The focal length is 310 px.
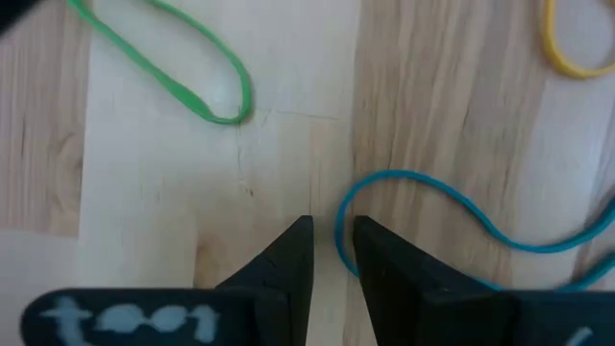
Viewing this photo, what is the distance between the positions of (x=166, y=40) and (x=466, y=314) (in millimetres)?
106

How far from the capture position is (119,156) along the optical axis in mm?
102

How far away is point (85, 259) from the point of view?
0.107 meters

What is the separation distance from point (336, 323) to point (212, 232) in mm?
53

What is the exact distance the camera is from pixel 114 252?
0.350ft

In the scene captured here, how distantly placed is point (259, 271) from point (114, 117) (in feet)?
0.243

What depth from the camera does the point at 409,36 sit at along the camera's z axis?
94 mm

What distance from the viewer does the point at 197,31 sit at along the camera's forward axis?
96mm

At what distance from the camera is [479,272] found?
105 millimetres

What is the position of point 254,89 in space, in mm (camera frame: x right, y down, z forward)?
(-17, -27, 98)

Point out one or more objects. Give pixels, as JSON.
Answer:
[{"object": "blue band", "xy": [461, 201]}, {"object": "green band", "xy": [192, 86]}]

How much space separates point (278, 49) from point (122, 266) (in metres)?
0.091

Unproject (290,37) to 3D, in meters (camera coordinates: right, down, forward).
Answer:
(-0.006, -0.043, 0.095)

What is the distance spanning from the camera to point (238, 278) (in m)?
0.065

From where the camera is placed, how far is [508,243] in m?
0.102
